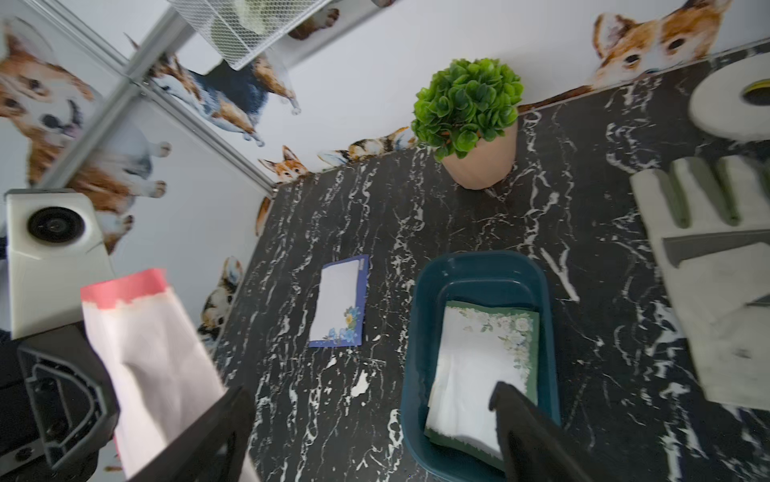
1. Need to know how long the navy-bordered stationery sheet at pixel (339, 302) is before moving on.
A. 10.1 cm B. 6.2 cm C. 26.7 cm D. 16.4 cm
D
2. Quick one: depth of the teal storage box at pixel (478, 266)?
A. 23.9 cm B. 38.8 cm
B
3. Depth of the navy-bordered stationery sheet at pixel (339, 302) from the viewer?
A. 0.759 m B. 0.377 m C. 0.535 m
C
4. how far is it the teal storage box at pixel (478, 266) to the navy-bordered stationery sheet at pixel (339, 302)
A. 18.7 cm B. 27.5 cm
B
